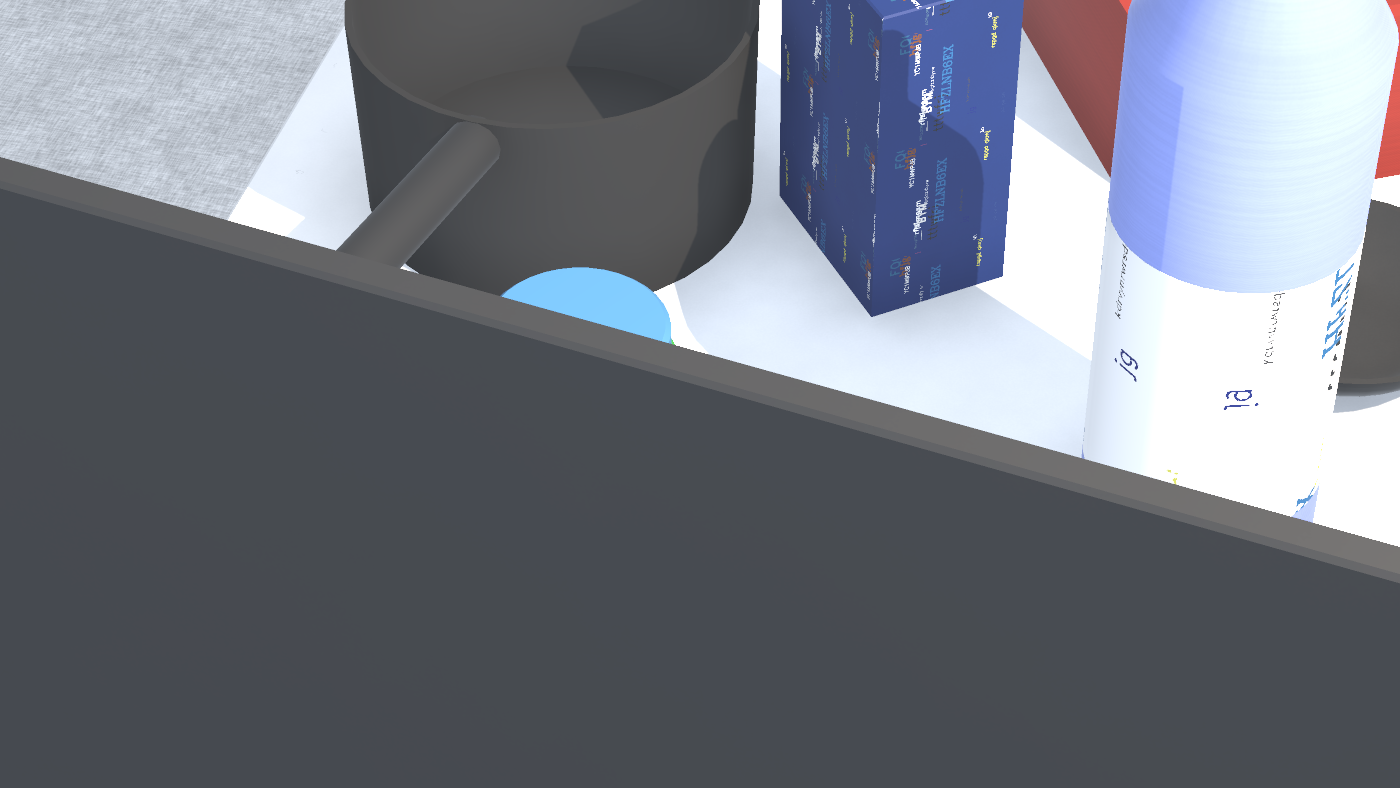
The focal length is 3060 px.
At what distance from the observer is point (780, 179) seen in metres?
1.30

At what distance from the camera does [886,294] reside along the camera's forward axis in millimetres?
1245

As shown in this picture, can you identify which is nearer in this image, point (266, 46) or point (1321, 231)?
point (1321, 231)

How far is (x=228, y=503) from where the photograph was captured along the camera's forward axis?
23.53 inches

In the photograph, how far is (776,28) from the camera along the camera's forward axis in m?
1.40

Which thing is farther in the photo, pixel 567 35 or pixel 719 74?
pixel 567 35

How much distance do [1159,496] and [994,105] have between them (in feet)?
2.35

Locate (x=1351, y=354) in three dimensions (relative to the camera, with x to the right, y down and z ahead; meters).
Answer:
(0.261, -0.016, 1.225)

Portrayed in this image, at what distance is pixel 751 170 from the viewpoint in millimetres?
1293

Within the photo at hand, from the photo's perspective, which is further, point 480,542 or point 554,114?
point 554,114

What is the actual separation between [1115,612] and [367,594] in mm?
158

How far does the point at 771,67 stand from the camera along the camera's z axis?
137.7 centimetres

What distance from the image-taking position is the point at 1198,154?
0.99 metres

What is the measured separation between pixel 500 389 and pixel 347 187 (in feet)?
2.58

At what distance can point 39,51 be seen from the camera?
2.87 meters

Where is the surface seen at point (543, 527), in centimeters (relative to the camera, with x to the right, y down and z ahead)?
(-2.9, 2.5, 56.4)

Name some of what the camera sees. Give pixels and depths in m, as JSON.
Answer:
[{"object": "pot", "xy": [553, 178], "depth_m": 1.207}]

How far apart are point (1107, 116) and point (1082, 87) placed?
0.099 ft
